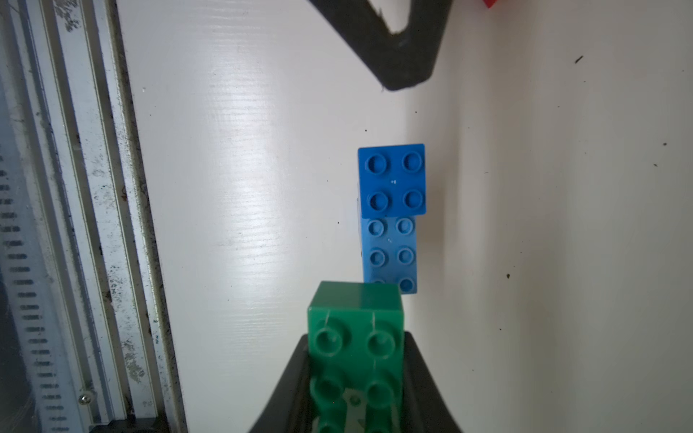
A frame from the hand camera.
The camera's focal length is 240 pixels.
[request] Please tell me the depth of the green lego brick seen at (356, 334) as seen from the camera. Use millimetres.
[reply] 79
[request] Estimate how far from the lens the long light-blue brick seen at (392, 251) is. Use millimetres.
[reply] 120
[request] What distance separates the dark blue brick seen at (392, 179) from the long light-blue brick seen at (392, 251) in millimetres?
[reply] 33
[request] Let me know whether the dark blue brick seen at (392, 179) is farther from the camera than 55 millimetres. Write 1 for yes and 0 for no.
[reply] 1
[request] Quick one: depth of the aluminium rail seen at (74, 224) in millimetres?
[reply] 209
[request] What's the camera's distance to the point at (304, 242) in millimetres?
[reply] 216
